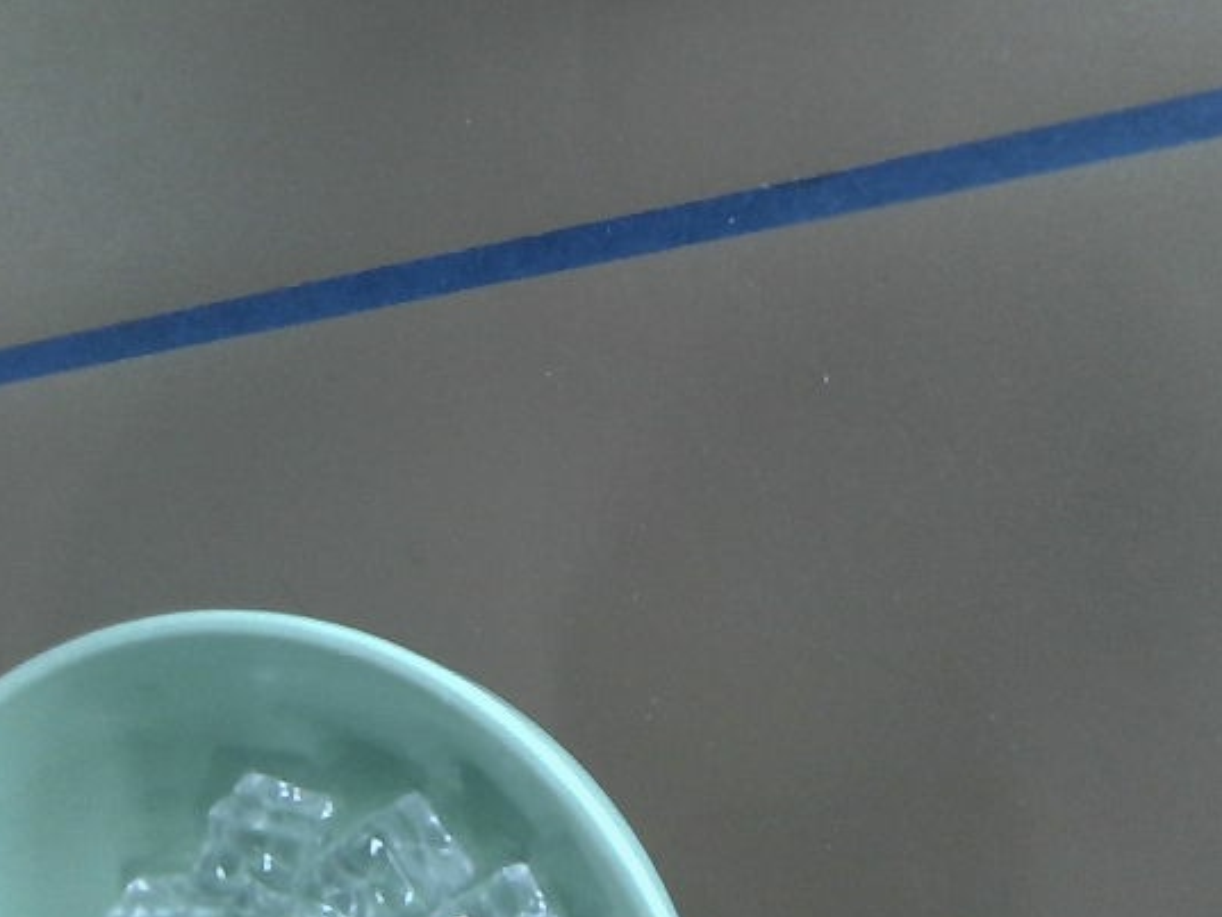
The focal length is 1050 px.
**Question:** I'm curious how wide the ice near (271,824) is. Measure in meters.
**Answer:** About 0.021 m

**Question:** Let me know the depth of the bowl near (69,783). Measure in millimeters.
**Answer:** About 195 mm

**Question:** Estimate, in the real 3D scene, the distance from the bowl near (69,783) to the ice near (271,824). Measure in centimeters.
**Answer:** About 3.8 cm

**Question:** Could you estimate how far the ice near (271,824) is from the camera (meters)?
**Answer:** About 0.199 m

